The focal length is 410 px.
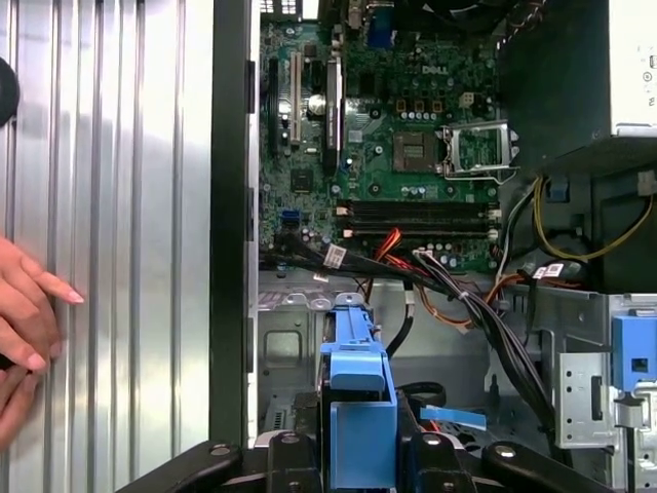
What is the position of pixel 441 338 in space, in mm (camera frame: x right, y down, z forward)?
(118, 90, 417)

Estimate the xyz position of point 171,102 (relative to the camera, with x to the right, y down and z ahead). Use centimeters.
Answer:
(-15.4, -14.8, 40.2)

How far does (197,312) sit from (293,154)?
18.0 cm

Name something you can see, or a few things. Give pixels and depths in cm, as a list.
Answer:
- blue carrier (354, 370): 12.7 cm
- blue connector (452, 415): 21.6 cm

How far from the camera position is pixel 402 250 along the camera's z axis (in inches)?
14.72

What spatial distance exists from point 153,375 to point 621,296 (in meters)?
0.394

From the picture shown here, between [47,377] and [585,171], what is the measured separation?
0.544 metres

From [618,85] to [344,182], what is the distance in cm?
22.3

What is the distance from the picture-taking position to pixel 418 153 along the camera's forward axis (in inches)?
15.77

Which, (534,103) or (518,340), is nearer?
(518,340)

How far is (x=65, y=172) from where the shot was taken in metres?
0.393

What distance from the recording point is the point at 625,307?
10.27 inches

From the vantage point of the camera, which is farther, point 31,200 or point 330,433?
point 31,200

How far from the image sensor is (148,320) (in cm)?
39.5

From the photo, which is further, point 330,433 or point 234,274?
point 234,274

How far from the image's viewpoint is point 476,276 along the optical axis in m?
0.408

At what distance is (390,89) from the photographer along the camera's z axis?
0.401 metres

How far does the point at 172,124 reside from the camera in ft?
1.318
